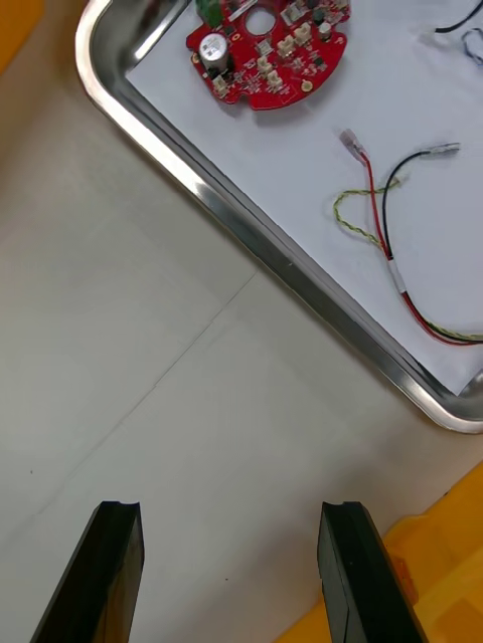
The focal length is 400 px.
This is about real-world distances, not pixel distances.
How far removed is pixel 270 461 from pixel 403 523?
0.360 feet

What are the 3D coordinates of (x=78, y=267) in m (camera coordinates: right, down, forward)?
(-0.102, -0.036, 0.263)

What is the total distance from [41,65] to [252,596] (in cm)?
39.9

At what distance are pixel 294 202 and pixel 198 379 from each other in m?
0.134

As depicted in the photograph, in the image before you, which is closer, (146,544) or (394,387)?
(394,387)

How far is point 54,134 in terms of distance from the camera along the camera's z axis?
25.1 cm

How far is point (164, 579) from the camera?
0.303 metres

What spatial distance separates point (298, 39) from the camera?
228mm

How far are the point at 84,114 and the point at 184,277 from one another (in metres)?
0.120

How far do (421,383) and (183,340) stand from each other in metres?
0.166

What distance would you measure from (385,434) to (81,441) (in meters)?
0.217

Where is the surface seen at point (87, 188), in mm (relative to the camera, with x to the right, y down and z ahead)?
(-94, -86, 255)

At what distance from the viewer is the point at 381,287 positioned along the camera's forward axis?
0.261 metres

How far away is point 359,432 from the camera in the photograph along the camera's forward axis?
27.8cm

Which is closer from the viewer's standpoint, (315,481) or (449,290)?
(449,290)

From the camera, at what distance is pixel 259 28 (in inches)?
9.29

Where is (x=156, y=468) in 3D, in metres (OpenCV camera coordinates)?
(-0.055, 0.107, 0.287)

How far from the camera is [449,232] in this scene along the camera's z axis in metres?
0.253

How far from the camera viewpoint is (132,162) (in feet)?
0.827

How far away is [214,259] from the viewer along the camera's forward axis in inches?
10.28

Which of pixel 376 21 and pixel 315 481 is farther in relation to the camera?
pixel 315 481
